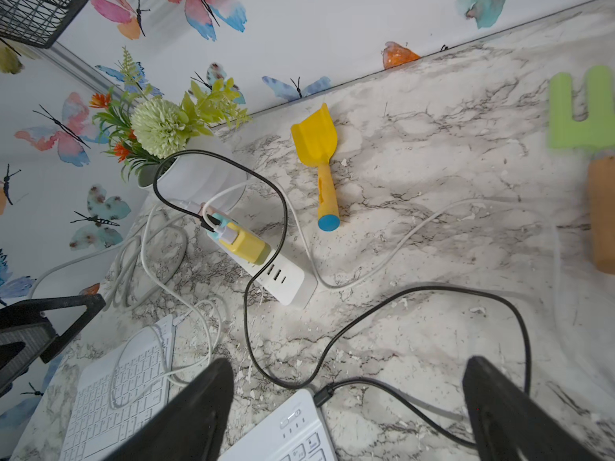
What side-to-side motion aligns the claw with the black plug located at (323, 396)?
Left by 18 millimetres

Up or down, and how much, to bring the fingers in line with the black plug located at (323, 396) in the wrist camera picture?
Down by 152 millimetres

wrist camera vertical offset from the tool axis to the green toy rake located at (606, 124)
Up by 59 millimetres

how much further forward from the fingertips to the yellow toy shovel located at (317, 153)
336 millimetres

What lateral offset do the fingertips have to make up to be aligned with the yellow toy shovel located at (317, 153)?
Left by 40 millimetres

